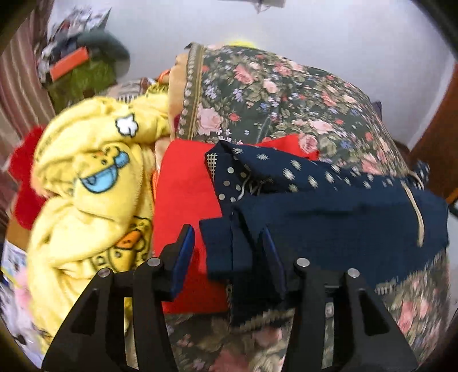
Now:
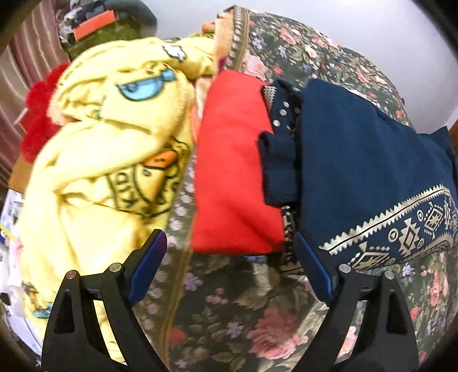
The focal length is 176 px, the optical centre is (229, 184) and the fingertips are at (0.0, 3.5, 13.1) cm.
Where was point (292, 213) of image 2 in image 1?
[232, 285]
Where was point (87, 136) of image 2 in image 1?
[67, 221]
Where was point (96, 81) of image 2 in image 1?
[65, 161]
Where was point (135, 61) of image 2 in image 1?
[94, 142]
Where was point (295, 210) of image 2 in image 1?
[233, 283]
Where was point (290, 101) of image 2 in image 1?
[234, 165]
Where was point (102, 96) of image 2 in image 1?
[73, 177]
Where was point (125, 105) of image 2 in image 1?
[89, 198]
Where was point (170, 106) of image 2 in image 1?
[126, 194]
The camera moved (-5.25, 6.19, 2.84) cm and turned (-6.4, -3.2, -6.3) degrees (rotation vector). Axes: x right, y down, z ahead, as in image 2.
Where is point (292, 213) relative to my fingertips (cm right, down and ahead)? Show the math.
Same point in image 1: (232, 285)
Lens distortion: too large to triangulate
Estimated depth ≈ 13.8 cm
Right of the camera ≈ 5.2 cm
Down from the camera ≈ 2.4 cm
From the fingertips = (right, down, depth) - fingertips = (5.2, 2.4, 13.8) - (0.0, 3.5, 13.1) = (5.2, -1.1, 0.7) cm
Is that point where the fingertips would close? no
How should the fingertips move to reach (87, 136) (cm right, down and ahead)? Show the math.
Same point in image 1: (67, 221)
Lens distortion: too large to triangulate
Estimated depth ≈ 14.1 cm
Right of the camera ≈ -15.7 cm
Down from the camera ≈ -5.3 cm
From the fingertips = (right, down, depth) - fingertips = (-15.7, -5.3, 14.1) - (0.0, 3.5, 13.1) = (-15.7, -8.8, 1.0) cm
Is that point where the fingertips would close? no
